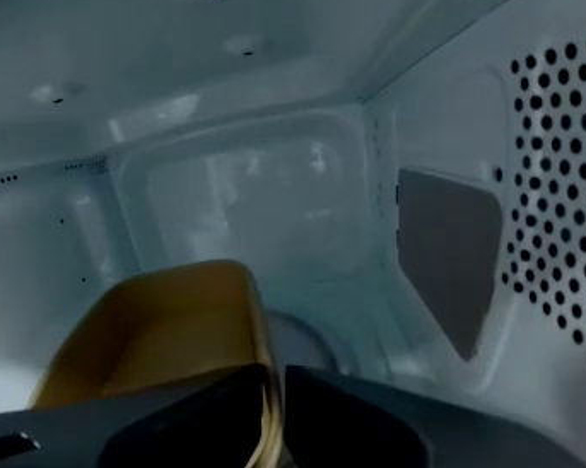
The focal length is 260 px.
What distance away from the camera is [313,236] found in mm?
261

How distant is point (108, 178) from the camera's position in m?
0.25

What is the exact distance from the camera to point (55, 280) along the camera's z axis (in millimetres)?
190

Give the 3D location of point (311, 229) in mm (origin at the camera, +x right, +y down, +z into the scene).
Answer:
(19, -4, 259)

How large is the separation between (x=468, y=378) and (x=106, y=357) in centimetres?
20.4

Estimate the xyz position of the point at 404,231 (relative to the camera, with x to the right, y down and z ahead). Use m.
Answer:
(0.078, -0.002, 0.174)

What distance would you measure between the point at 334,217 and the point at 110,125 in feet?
0.73

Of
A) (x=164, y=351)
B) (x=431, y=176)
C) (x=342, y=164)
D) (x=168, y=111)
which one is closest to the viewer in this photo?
(x=431, y=176)

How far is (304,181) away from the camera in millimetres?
244

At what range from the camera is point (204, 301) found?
0.577 ft

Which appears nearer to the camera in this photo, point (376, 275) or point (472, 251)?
point (472, 251)

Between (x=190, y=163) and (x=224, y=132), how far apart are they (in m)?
0.05

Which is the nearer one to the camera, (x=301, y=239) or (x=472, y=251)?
(x=472, y=251)

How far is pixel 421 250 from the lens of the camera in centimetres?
14.6

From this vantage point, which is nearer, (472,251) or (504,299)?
(504,299)

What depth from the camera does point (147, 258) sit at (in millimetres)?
292

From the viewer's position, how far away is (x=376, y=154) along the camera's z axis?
20.8 centimetres

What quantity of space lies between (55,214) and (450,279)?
1.047 ft

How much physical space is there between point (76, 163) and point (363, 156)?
0.937 ft

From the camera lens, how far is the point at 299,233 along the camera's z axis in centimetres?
26.1

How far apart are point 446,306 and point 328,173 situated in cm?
16.1

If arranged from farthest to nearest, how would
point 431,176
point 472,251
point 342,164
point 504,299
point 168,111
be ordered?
1. point 342,164
2. point 168,111
3. point 431,176
4. point 472,251
5. point 504,299

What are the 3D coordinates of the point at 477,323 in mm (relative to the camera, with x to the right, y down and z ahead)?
(73, 35, 87)
